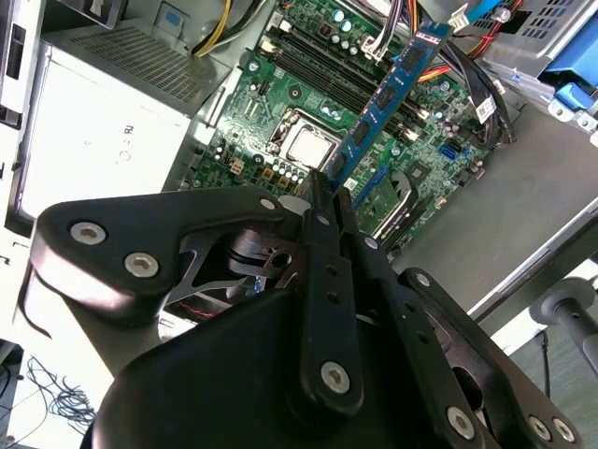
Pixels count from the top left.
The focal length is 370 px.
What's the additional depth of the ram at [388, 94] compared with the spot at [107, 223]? 7.5 cm
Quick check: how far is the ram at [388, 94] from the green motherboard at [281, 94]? 19.7 cm
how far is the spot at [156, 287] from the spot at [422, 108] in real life 30.8 cm
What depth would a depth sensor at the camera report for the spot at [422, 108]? 32.3 cm
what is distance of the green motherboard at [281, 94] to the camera 33.5 cm
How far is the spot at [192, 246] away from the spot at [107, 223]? 2.2 cm
